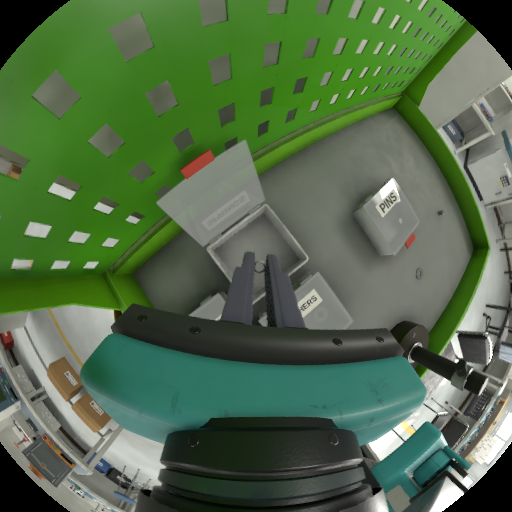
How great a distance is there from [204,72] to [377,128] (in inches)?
15.58

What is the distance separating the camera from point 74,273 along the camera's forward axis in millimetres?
143

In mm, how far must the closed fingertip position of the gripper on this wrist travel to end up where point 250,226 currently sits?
76

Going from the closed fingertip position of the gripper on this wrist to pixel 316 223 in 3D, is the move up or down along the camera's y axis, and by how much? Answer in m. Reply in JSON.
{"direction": "up", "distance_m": 0.056}

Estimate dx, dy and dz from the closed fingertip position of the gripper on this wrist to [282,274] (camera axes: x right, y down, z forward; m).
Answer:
(0.018, 0.007, -0.052)

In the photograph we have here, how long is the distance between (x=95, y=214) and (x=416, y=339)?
46.6 cm

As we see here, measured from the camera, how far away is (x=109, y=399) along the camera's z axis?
1.29 inches

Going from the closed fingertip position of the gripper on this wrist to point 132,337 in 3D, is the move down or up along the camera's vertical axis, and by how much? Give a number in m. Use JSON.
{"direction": "down", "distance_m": 0.023}

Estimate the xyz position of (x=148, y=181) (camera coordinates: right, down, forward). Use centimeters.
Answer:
(-9.2, -6.4, 13.7)

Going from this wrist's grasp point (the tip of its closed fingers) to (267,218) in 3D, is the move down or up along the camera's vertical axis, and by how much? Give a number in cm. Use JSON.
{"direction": "up", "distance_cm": 6.1}

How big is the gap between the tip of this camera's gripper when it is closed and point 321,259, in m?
0.110

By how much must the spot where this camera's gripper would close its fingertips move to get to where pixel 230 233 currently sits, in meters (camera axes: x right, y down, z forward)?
(-0.036, -0.037, 0.031)

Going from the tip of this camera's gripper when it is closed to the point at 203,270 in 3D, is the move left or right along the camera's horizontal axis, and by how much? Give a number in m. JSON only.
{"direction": "left", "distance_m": 0.078}

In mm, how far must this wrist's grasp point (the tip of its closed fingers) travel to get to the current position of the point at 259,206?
73

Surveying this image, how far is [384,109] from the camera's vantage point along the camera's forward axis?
0.288 metres

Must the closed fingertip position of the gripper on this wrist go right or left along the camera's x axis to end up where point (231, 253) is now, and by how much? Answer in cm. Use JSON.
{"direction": "left", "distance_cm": 3.8}

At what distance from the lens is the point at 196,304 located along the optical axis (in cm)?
26.0

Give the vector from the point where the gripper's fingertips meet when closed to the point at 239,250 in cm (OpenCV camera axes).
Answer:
(-2.7, -1.6, 5.5)

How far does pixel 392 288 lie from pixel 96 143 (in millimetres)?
511

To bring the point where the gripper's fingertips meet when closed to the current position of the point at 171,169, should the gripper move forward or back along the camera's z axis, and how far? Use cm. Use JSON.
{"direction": "back", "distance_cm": 6.3}
